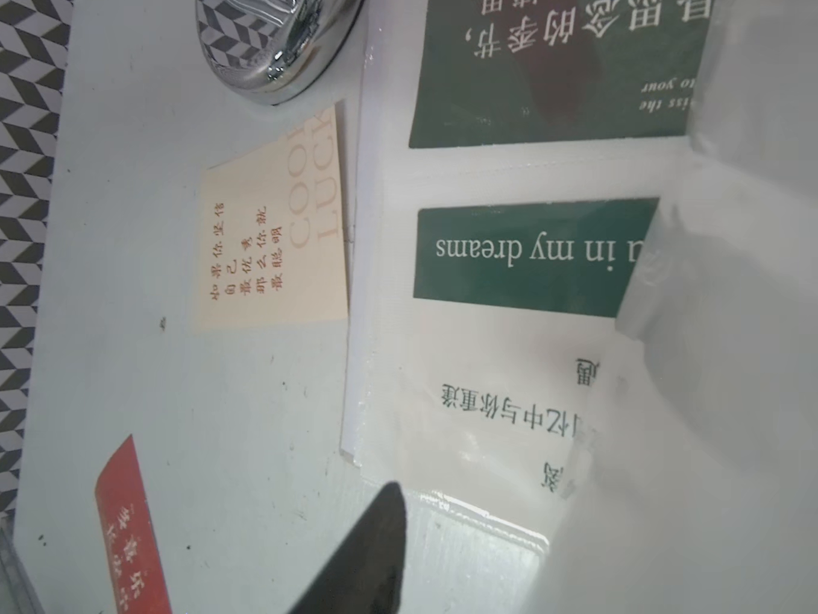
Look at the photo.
Along the gripper's pointing direction, how far is the fingertip plane from the cream card seen at (276, 241) in metres? A rough figure will do. Tell me briefly.
Answer:
About 0.16 m, forward only.
For alignment with the cream card seen at (276, 241), would you move the gripper left or right? Tell me briefly.
Answer:
Should be left.
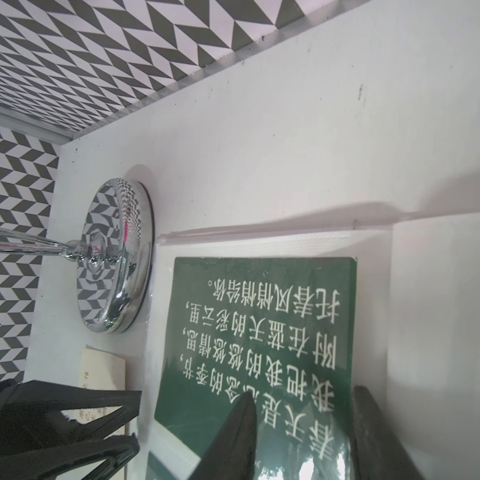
Along the gripper's pointing direction, how far is the fingertip plane from the chrome stand seen at (115, 258) in metres? A rough figure will do. Tell me briefly.
Answer:
About 0.16 m, forward only.
For alignment with the chrome stand seen at (115, 258), would you move the gripper left or right? Tell me briefly.
Answer:
Should be left.
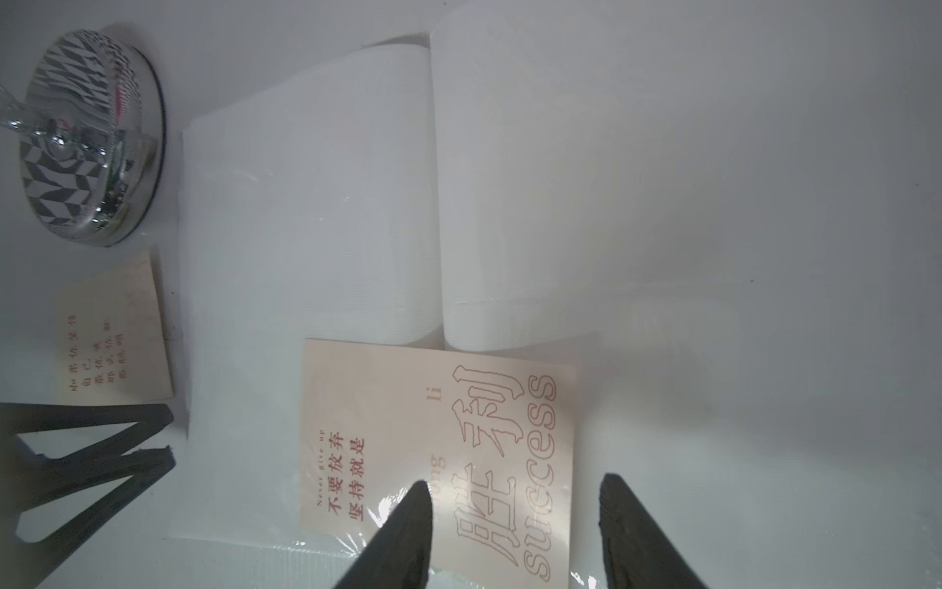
Along the gripper's pointing direction, how far is the fingertip plane from the peach card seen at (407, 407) in metres? A rough figure will do. Tell me briefly.
Answer:
About 0.07 m, forward only.
For alignment with the peach card, would you move the gripper left or right? Tell me briefly.
Answer:
Should be left.
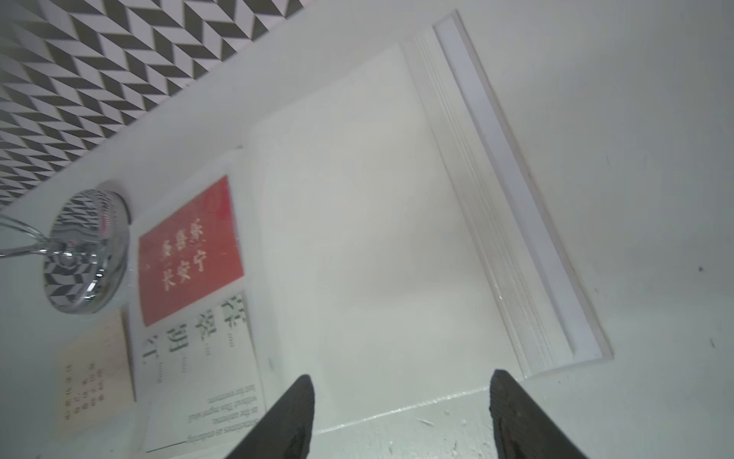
Along the gripper's pointing direction, how far is the fingertip plane from the cream card seen at (93, 374) in metres? A rough figure will do. Tell me briefly.
Answer:
About 0.14 m, forward only.
For alignment with the cream card seen at (93, 374), would you move the gripper left or right? Tell me briefly.
Answer:
Should be left.
